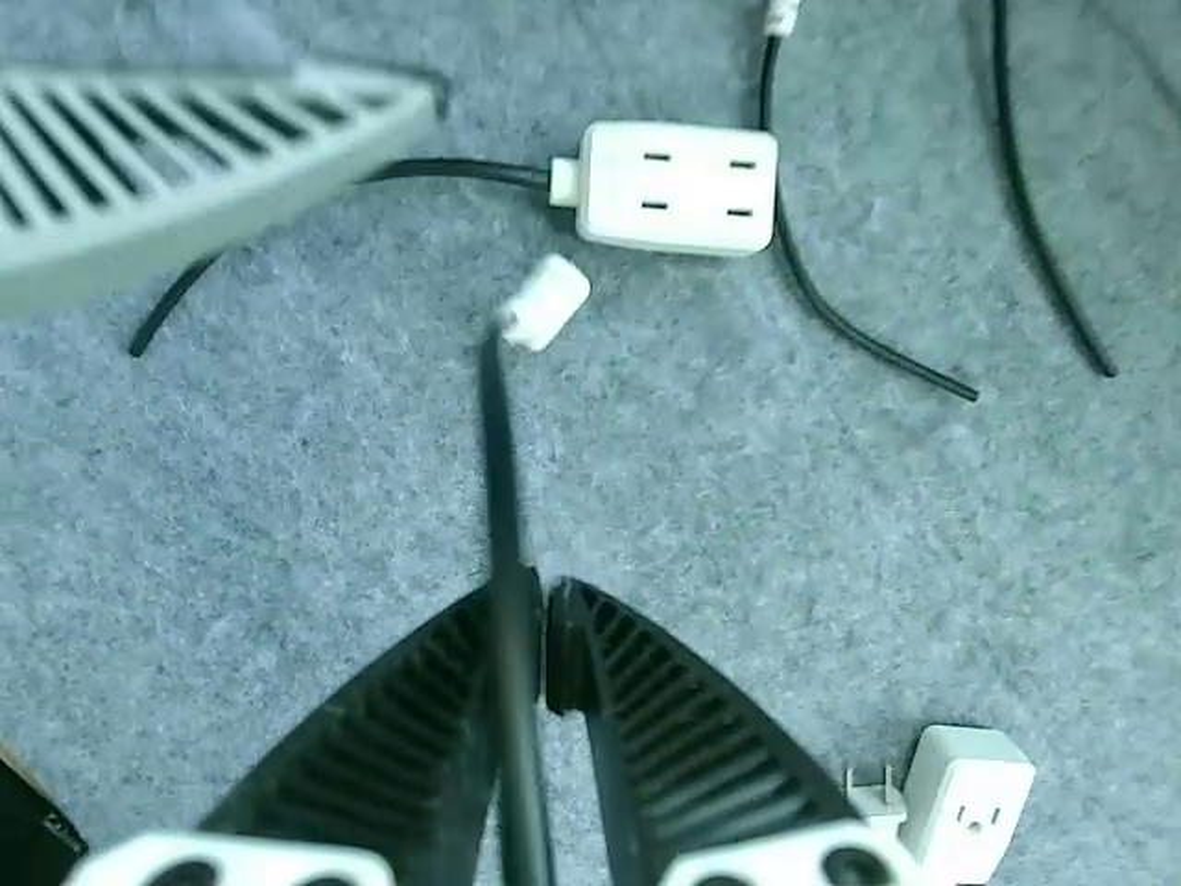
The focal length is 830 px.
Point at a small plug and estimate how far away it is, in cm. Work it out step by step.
Pixel: (547, 301)
Opposite edges: (508, 342), (576, 266)
Size in the image = sqrt((576 - 508)^2 + (342 - 266)^2) = 102 px
Actual size: about 2.7 cm
Depth = focal length * actual size / size in the image = 830 * 2.7 / 102 = 22.0 cm
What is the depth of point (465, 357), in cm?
23.0
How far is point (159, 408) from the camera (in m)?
0.23
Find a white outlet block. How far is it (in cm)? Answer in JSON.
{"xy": [676, 187], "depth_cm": 20.7}
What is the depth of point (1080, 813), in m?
0.29
